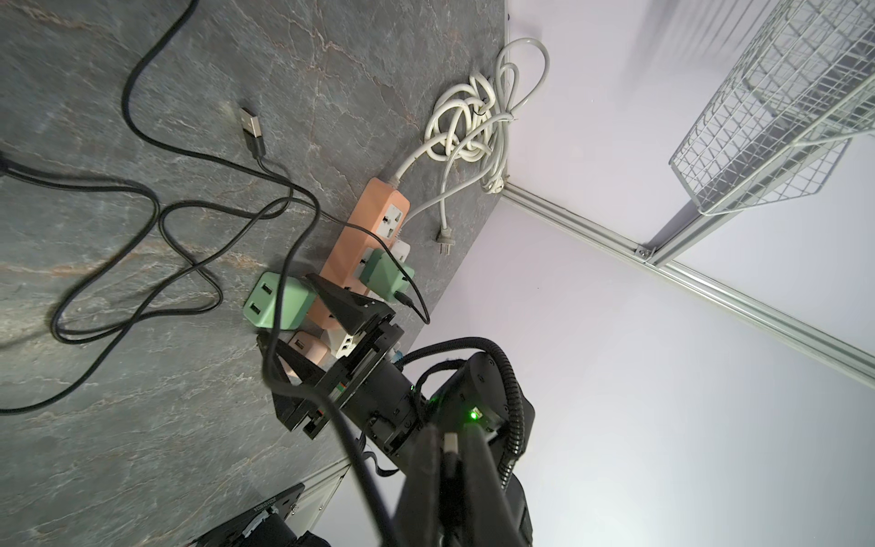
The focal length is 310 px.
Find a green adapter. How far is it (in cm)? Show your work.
Position in the image: (381, 276)
Endpoints: (366, 260), (400, 291)
Size in pixels = √((400 - 366)² + (291 - 260)²) = 46 px
True size ≈ 5.0 cm
Distance from the camera = focal length × true size / size in pixels = 310 × 5.0 / 46 = 33.7 cm
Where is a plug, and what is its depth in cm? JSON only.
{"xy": [250, 124], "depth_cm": 18.9}
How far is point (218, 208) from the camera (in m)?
0.206
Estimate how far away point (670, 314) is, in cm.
71.9
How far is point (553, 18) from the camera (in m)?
0.422
